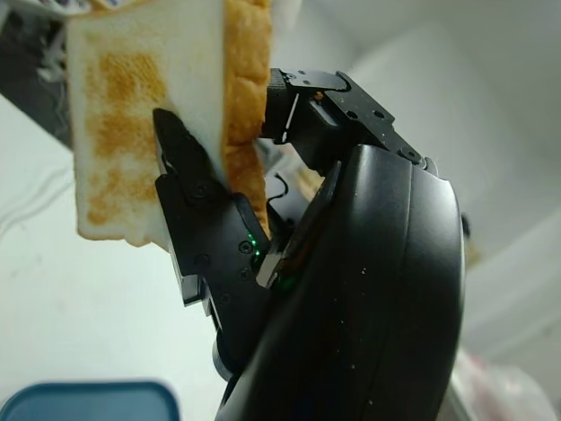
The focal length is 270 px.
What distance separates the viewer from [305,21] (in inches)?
134.92

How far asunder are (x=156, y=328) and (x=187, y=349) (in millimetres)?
58

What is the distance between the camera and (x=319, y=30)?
3486 millimetres

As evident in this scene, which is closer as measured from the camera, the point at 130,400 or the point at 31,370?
the point at 31,370

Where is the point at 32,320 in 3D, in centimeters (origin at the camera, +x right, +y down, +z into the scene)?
(-25.3, 11.2, 26.2)

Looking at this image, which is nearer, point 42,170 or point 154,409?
point 154,409

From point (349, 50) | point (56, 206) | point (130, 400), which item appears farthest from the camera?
point (349, 50)

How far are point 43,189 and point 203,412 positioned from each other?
385mm

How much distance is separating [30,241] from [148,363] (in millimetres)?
208

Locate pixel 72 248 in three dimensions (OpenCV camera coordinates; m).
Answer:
(-0.280, 0.051, 0.351)

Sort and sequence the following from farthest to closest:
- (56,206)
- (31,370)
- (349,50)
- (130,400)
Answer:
(349,50) → (56,206) → (130,400) → (31,370)

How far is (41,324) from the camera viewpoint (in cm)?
26.6

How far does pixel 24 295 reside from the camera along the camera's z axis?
270 millimetres

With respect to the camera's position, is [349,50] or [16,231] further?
[349,50]

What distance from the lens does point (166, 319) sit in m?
0.404

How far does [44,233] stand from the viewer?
1.089 feet

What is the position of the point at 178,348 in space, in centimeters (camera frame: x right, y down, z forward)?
(-14.8, 20.0, 38.6)

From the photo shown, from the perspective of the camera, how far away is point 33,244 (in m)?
0.313

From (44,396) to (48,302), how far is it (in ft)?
0.319

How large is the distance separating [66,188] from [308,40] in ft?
12.632

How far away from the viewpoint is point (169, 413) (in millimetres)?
312

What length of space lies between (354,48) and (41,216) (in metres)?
4.105

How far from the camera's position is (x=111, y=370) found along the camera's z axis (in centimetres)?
29.4
